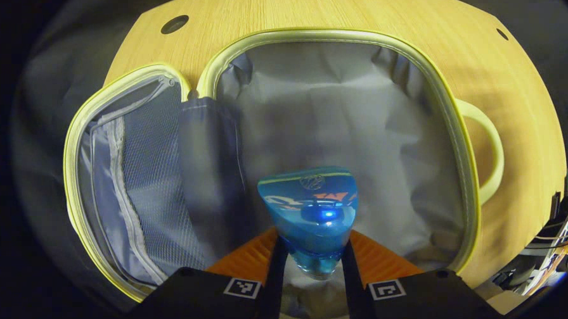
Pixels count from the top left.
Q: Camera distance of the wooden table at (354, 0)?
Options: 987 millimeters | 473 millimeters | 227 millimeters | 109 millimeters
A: 227 millimeters
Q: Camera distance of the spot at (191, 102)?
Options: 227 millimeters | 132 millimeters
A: 132 millimeters
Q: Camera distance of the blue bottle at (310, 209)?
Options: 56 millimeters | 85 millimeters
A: 85 millimeters
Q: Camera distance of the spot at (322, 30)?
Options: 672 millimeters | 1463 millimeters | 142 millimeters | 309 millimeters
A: 142 millimeters
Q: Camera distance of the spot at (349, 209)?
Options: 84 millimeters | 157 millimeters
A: 84 millimeters
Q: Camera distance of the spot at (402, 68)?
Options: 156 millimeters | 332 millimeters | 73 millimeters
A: 156 millimeters
